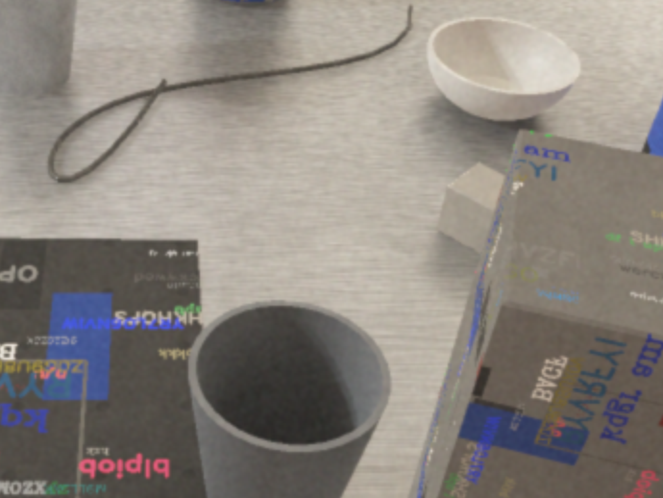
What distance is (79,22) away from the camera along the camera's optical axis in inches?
27.92

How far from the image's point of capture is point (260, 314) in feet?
1.303

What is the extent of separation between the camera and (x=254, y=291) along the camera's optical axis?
1.704 feet

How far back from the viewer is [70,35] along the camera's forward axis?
624 mm

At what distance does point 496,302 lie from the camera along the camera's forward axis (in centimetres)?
20.6

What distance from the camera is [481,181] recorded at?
562 millimetres

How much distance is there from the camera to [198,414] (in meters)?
0.361

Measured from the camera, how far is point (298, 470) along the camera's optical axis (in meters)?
0.353

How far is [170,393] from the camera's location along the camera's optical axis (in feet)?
1.506

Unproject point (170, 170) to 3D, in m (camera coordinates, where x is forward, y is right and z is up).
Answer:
(0.589, -0.095, 0.046)
